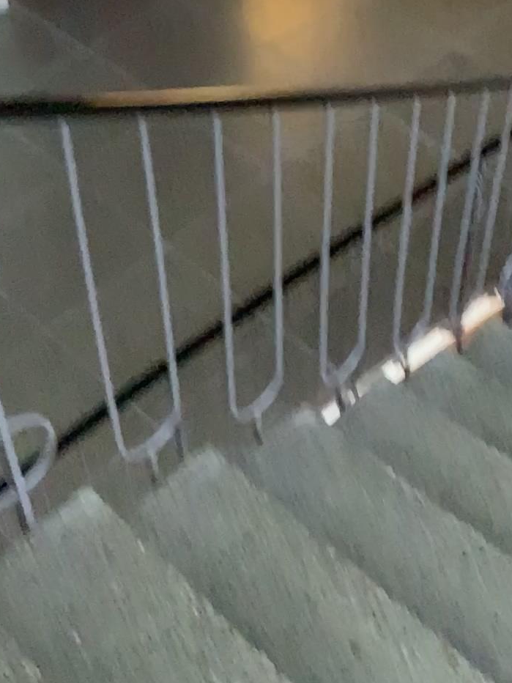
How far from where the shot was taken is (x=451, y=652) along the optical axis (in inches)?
86.3

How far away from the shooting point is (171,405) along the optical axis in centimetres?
229

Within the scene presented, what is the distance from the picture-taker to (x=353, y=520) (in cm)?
244

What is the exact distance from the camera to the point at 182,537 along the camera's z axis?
2234 millimetres

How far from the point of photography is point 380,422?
2839mm

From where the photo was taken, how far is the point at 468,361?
321 centimetres

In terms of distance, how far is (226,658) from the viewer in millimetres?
1919

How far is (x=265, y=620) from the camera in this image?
210cm

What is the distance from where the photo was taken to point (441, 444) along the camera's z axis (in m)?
2.80
